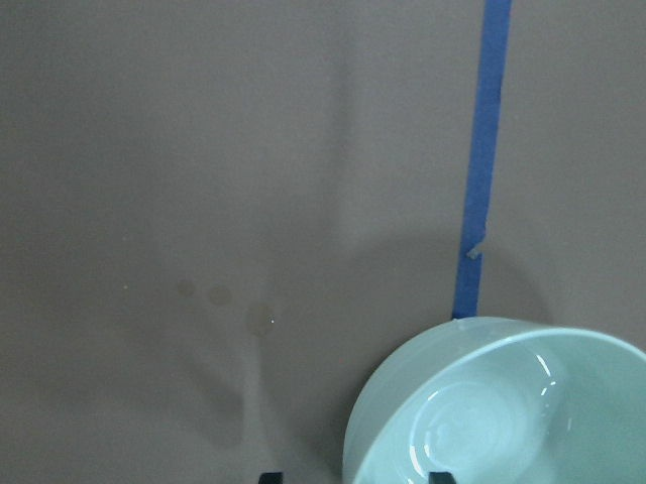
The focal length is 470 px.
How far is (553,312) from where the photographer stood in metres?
0.197

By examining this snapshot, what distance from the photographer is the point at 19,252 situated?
0.507 feet

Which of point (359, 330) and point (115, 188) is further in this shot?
point (359, 330)

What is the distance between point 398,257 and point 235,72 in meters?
0.089

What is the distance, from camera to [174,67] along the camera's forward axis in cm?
15.4

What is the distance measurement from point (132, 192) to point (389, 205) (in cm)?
9.1

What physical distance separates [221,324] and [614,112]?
174mm

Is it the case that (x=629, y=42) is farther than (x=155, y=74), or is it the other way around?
(x=629, y=42)

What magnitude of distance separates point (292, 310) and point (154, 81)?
9.2 centimetres

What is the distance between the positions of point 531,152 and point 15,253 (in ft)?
0.621

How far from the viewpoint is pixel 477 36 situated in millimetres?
171

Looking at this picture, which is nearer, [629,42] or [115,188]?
[115,188]

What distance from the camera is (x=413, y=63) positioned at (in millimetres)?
168

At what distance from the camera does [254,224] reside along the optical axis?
0.167 meters

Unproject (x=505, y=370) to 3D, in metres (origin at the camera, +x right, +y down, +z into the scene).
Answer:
(0.074, 0.052, 0.191)

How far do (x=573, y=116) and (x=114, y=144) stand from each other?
0.559 ft

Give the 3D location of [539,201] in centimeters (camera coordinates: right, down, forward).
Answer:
(8.6, -1.7, 18.7)

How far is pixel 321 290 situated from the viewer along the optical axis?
176mm

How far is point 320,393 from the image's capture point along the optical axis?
0.601 feet

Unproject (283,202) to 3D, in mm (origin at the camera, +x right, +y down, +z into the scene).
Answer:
(-14, -15, 168)

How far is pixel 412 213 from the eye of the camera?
178 millimetres
